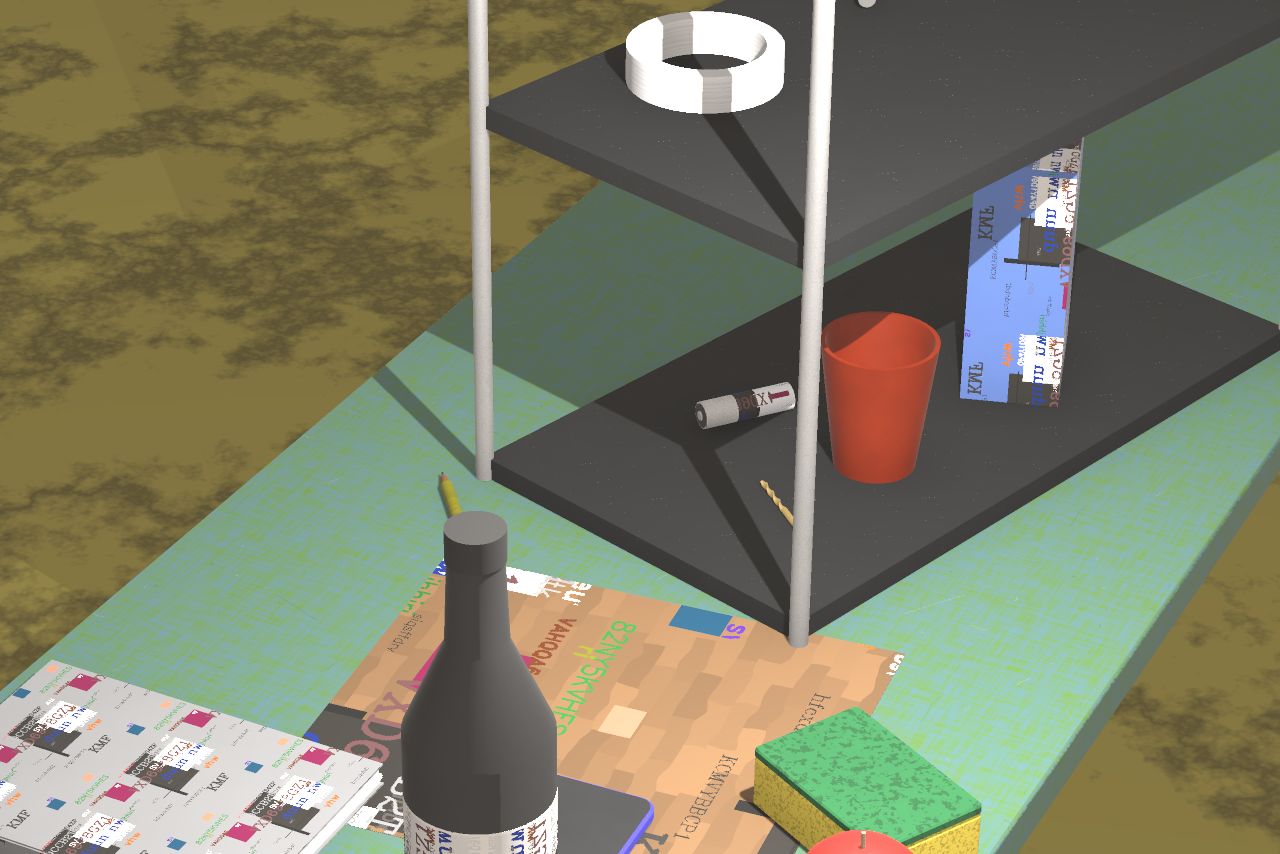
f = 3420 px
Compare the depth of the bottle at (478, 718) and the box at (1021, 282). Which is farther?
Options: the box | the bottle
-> the box
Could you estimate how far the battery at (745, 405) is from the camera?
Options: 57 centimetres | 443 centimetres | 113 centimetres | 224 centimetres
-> 224 centimetres
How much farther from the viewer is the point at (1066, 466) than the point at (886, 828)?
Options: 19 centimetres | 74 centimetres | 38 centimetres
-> 38 centimetres
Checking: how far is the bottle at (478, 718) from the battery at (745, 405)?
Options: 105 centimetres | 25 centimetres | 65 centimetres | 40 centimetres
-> 65 centimetres
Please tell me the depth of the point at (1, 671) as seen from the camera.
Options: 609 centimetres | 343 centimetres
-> 343 centimetres
